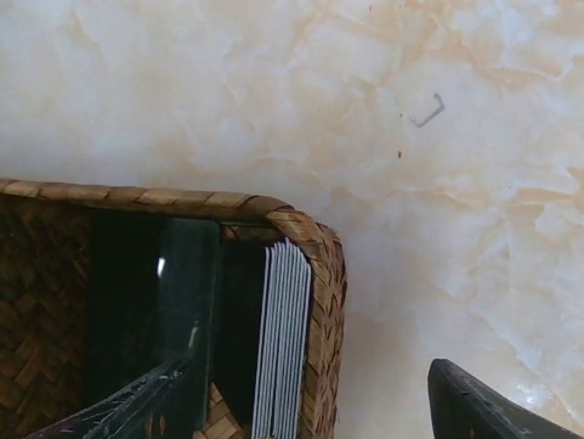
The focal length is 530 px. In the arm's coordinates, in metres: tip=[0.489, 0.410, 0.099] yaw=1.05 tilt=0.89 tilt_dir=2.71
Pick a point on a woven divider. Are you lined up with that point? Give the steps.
Woven divider: pixel (12, 243)
Going straight down, the gripper lands at: (308, 368)
Error right in the picture ≈ -0.101 m
Error up in the picture ≈ 0.037 m
Picture right, in the arm's axes = (cos(yaw), sin(yaw)) = (cos(1.05), sin(1.05)) = (0.498, 0.867)
Picture up, in the arm's axes = (-sin(yaw), cos(yaw)) = (-0.867, 0.498)
Move = error right · picture right + error up · picture up = -0.101 · (0.498, 0.867) + 0.037 · (-0.867, 0.498) = (-0.082, -0.069) m
Target = tip + move = (0.489, 0.410) + (-0.082, -0.069) = (0.407, 0.341) m
Distance to move = √((-0.082)² + (-0.069)²) = 0.107 m
Lined up (within 0.02 m)? 0.107 ≥ 0.02, so no
